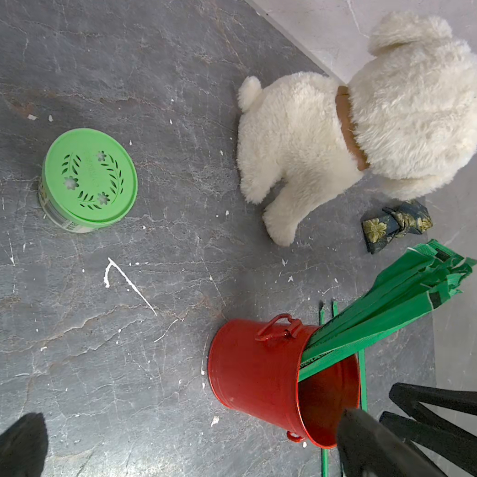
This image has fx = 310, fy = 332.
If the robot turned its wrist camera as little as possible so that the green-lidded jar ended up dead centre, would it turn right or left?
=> Left
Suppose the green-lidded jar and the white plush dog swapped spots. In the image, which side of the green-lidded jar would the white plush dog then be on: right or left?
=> Left
